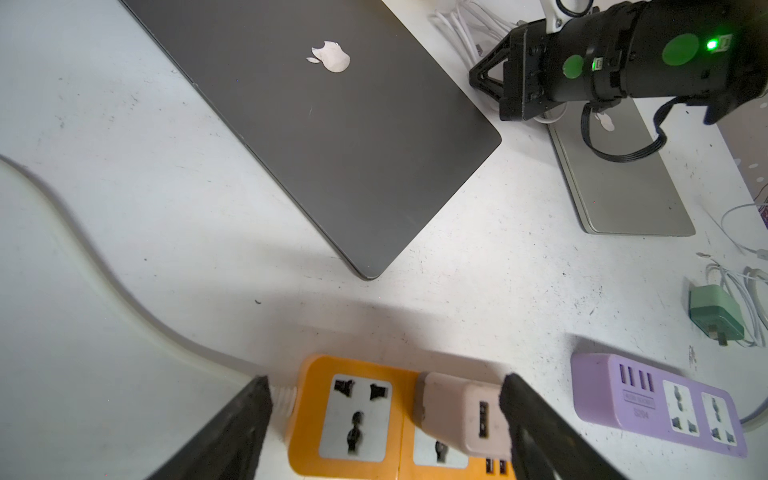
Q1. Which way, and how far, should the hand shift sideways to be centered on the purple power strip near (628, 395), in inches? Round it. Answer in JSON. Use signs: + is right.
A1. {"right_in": 7}

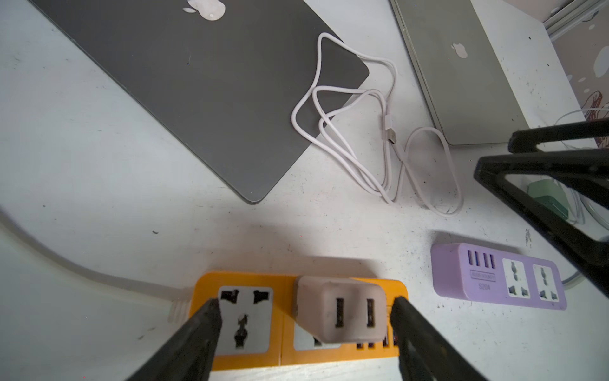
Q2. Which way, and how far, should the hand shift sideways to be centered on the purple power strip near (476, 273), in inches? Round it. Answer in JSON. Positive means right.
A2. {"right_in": 6}

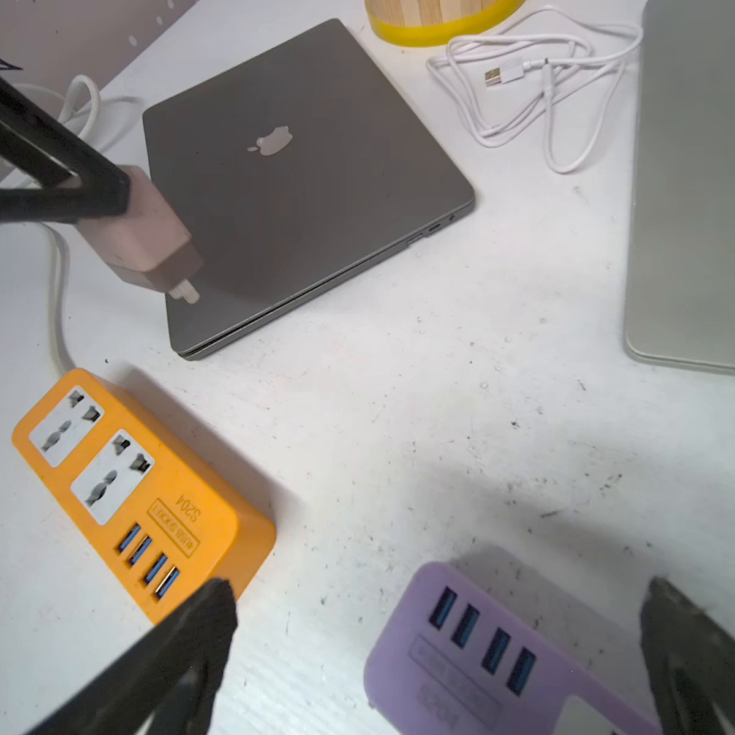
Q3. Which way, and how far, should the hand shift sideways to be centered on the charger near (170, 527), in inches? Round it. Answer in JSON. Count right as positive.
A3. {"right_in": -5}

